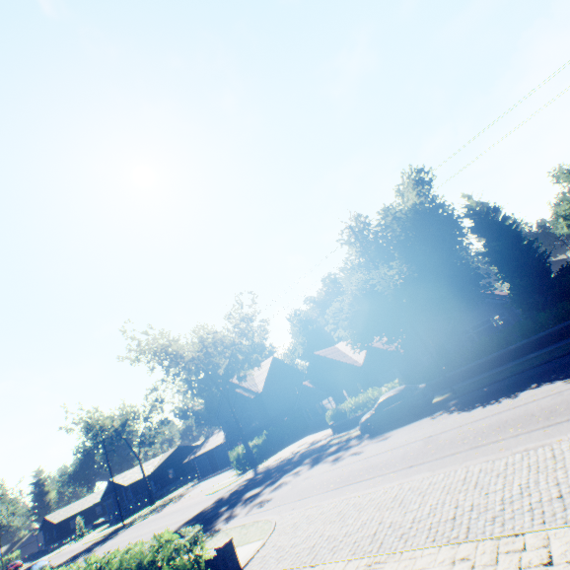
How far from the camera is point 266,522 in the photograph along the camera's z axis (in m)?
12.8

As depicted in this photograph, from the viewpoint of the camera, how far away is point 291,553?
9.19 metres

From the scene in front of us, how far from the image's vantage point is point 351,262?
2721cm

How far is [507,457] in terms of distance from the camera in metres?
8.05

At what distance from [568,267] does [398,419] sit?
13807mm

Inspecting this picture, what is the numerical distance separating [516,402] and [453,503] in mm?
6412

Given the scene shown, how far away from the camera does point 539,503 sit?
19.0ft

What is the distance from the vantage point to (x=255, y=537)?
462 inches

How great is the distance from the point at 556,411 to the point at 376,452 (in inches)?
314

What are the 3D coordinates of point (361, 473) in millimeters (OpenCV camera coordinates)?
(3135, 7702, 12815)

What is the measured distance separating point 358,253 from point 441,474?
1975cm

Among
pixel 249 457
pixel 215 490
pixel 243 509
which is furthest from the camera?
pixel 249 457

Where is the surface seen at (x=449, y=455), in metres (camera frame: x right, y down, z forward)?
(5.34, 5.53, 10.10)

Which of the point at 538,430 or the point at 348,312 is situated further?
the point at 348,312

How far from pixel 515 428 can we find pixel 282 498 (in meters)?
11.1

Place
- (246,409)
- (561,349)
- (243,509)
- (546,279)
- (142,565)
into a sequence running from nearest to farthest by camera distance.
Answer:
1. (142,565)
2. (561,349)
3. (243,509)
4. (546,279)
5. (246,409)

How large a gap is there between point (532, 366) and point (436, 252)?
8276mm

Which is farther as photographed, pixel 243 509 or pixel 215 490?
pixel 215 490

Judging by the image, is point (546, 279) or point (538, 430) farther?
point (546, 279)

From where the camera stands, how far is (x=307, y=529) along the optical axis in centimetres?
1017

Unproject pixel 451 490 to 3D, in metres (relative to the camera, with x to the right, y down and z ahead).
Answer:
(4.17, 5.16, 7.80)

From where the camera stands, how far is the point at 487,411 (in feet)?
40.1

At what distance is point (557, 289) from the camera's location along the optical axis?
1815cm
